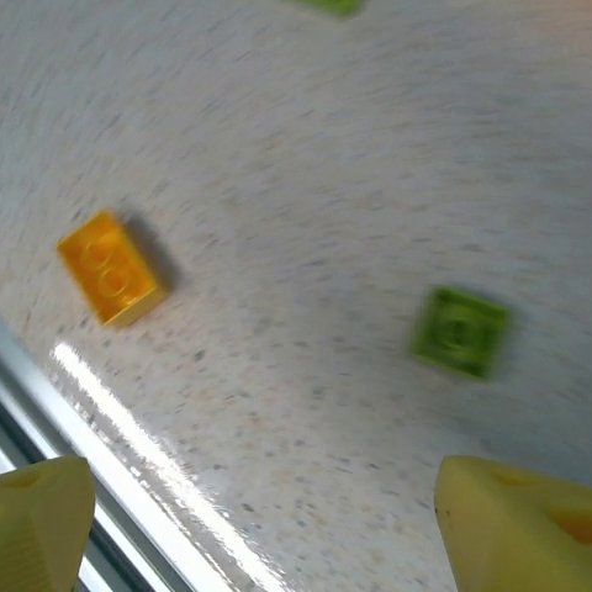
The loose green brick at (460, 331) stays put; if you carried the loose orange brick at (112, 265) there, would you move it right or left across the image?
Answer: Right
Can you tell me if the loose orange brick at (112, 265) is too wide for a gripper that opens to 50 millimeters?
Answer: No
